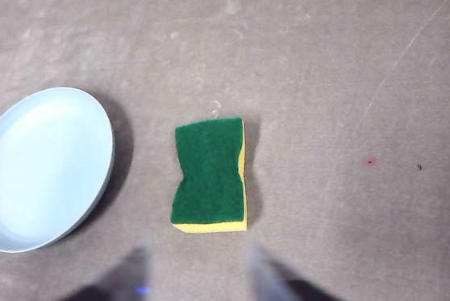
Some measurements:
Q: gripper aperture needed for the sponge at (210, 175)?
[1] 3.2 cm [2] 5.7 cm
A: 2
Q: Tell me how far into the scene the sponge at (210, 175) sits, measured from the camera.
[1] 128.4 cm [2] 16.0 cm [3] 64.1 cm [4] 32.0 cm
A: 4
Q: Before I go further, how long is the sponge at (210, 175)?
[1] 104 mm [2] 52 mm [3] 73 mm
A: 1
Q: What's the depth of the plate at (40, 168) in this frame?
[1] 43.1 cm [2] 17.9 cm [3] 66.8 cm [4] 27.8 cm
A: 1
